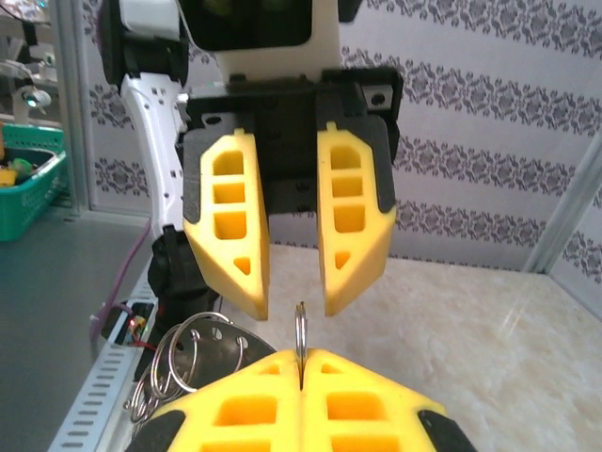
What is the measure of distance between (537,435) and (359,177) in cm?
48.7

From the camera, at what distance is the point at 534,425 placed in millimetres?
453

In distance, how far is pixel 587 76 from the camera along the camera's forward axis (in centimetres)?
70.1

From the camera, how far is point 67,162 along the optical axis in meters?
0.671

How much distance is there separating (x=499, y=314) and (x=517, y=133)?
1.204 ft

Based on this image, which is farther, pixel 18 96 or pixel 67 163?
pixel 18 96

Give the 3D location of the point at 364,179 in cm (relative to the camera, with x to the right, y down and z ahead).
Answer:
(2.2, -1.7, 12.7)

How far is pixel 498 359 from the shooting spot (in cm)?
55.0

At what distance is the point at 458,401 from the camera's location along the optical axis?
0.465 meters

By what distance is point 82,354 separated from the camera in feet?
1.393

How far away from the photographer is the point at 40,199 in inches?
24.76

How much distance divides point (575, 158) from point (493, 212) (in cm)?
19.5

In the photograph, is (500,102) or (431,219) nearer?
(500,102)

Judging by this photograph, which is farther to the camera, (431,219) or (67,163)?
(431,219)

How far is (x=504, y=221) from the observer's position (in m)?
0.842

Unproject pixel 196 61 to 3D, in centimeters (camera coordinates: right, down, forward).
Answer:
(-17.3, -27.7, 60.6)

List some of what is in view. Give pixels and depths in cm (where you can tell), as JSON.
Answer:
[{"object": "green basket", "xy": [23, 188], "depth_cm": 52.7}, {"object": "plate", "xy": [226, 347]}]

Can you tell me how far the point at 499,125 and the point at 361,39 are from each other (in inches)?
13.05
